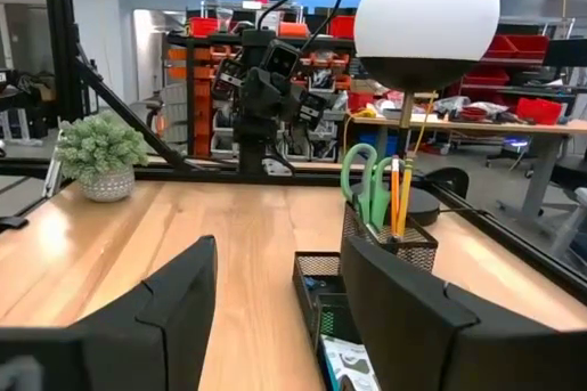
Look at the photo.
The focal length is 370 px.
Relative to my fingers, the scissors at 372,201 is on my right.
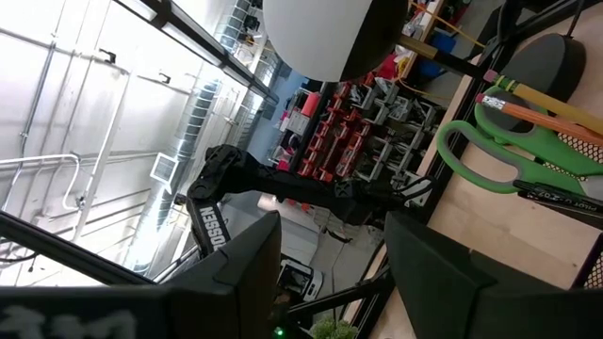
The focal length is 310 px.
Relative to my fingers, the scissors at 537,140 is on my right.
